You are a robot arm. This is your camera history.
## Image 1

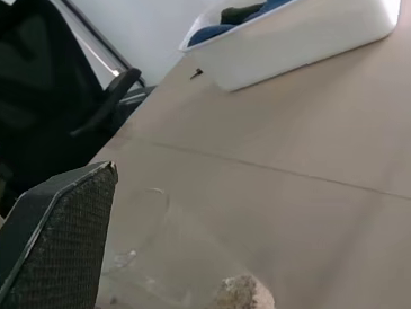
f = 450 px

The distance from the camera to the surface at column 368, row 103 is 0.395 meters.
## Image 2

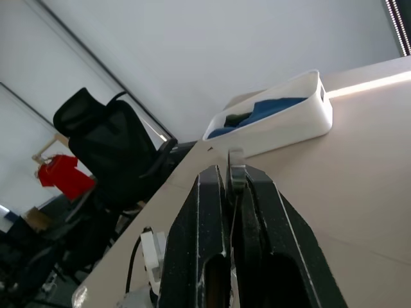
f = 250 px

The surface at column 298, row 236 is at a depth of 0.061 meters.
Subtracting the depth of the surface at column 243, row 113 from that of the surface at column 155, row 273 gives -0.342 meters.
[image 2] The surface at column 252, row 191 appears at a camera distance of 0.074 meters.
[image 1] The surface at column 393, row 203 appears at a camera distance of 0.300 meters.
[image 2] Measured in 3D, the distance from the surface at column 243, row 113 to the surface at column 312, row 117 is 0.190 meters.
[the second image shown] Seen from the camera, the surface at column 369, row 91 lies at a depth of 0.467 meters.
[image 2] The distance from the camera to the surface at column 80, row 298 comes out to 0.623 meters.
